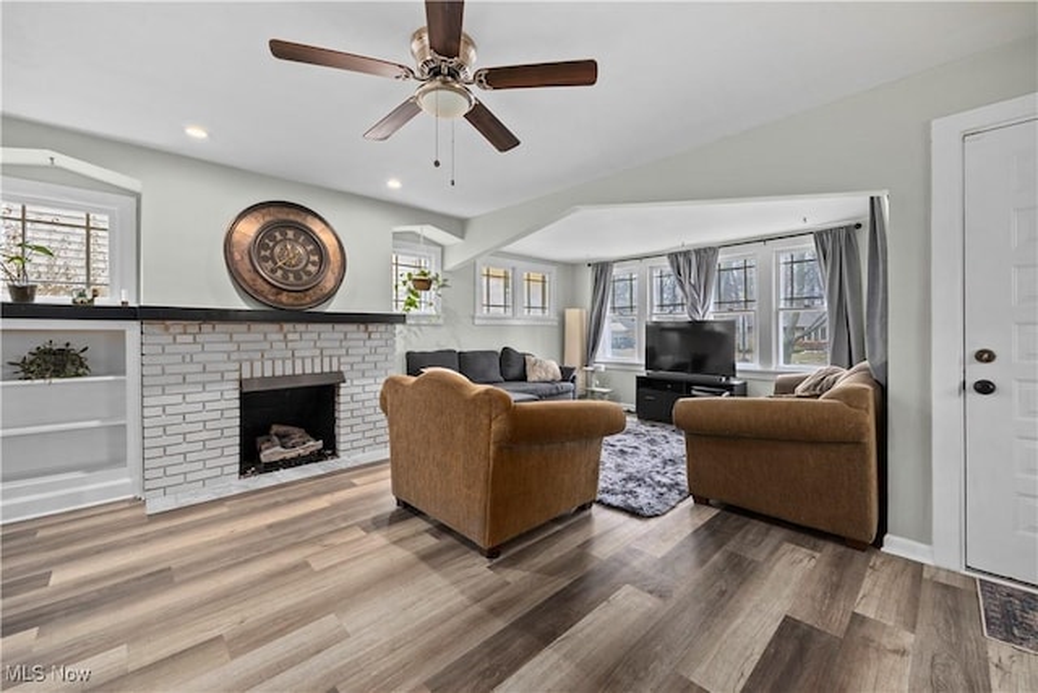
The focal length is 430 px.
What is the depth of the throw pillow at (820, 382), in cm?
309.4
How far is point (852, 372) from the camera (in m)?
2.768
